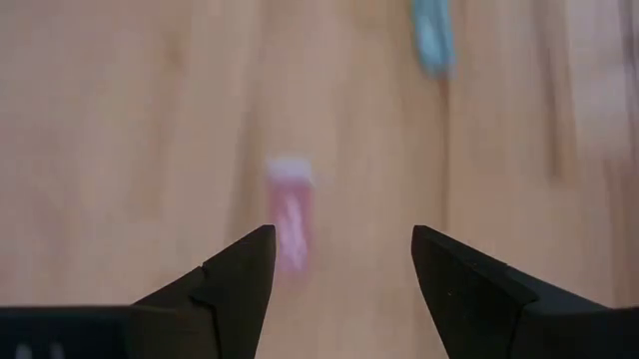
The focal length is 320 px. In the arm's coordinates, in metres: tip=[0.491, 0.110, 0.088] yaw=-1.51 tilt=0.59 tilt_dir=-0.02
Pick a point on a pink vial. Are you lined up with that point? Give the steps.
Pink vial: pixel (291, 215)
Going straight down, the gripper lands at: (326, 244)
Gap right in the image ≈ -0.022 m
Gap up in the image ≈ 0.017 m
Image right, in the arm's axes = (cos(yaw), sin(yaw)) = (cos(-1.51), sin(-1.51)) = (0.061, -0.998)
Image up, in the arm's axes = (-sin(yaw), cos(yaw)) = (0.998, 0.061)
Move = gap right × image right + gap up × image up = -0.022 × (0.061, -0.998) + 0.017 × (0.998, 0.061) = (0.016, 0.023) m
Goal = tip + move = (0.491, 0.110) + (0.016, 0.023) = (0.507, 0.133) m
Distance to move = √(0.016² + 0.023²) = 0.028 m
Lined up (within 0.02 m)? 0.028 ≥ 0.02, so no
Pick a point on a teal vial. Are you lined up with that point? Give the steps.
Teal vial: pixel (432, 37)
Going straight down, the gripper lands at: (326, 244)
Gap right in the image ≈ 0.073 m
Gap up in the image ≈ 0.141 m
Image right, in the arm's axes = (cos(yaw), sin(yaw)) = (cos(-1.51), sin(-1.51)) = (0.061, -0.998)
Image up, in the arm's axes = (-sin(yaw), cos(yaw)) = (0.998, 0.061)
Move = gap right × image right + gap up × image up = 0.073 × (0.061, -0.998) + 0.141 × (0.998, 0.061) = (0.145, -0.064) m
Goal = tip + move = (0.491, 0.110) + (0.145, -0.064) = (0.636, 0.046) m
Distance to move = √(0.145² + (-0.064)²) = 0.158 m
Lined up (within 0.02 m)? 0.158 ≥ 0.02, so no
